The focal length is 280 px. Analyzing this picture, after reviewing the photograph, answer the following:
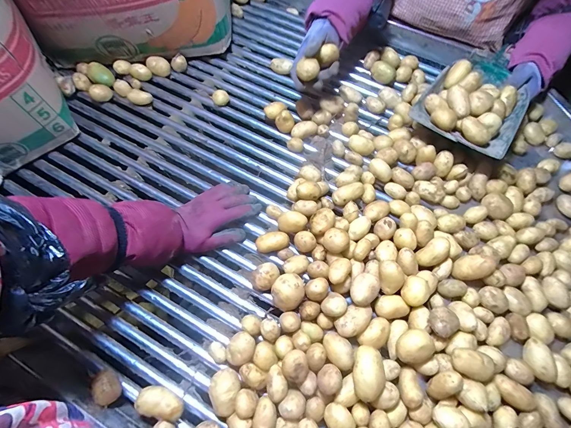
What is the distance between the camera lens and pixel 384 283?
447 millimetres

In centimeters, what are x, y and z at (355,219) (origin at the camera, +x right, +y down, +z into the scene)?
(12.7, 0.9, 51.4)

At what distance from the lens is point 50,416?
0.767ft

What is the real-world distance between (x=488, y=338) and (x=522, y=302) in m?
0.088

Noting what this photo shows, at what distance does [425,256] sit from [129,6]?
27.25 inches

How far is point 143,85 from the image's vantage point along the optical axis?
0.660 m

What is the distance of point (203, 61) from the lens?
0.694 m

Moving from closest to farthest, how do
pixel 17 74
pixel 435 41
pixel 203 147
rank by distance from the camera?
pixel 17 74, pixel 203 147, pixel 435 41

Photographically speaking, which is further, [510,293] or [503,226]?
[503,226]

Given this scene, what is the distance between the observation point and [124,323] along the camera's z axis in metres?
0.453

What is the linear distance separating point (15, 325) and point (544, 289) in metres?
0.720

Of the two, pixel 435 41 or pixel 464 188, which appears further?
pixel 435 41

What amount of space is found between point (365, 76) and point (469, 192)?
37.5 centimetres

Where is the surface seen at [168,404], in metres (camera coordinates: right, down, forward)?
(-0.158, 0.258, 0.382)

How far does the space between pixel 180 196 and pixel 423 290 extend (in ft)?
1.513

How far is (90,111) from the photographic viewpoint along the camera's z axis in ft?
2.053

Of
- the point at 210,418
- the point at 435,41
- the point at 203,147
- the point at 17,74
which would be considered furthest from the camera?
the point at 435,41

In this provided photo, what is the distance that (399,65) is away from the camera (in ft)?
2.220

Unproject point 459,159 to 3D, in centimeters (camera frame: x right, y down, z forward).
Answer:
(35.4, -11.1, 57.2)

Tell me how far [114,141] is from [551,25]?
3.056 feet

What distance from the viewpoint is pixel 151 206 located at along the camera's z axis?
42.2 centimetres

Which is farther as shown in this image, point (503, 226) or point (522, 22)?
point (522, 22)

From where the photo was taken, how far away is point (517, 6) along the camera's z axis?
580mm
